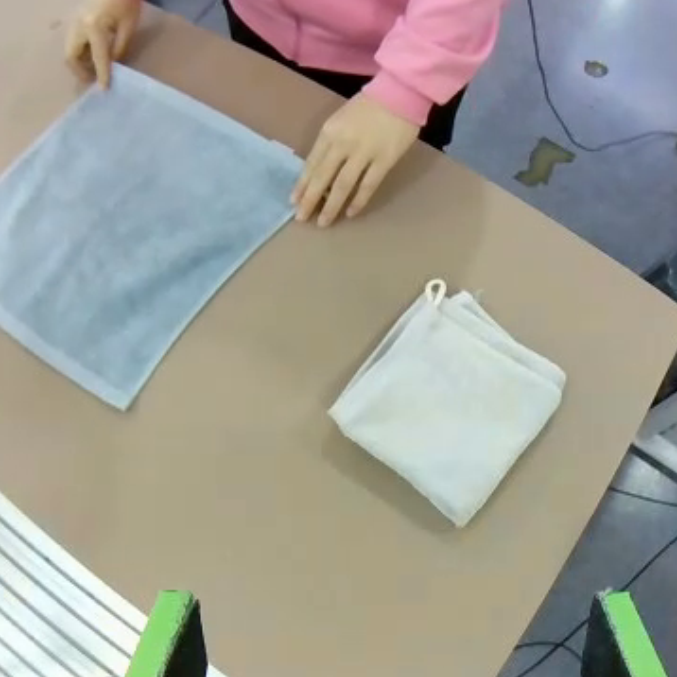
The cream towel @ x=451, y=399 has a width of 173 millimeters.
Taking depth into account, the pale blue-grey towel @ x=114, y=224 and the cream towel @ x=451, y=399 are 421 millimeters apart.
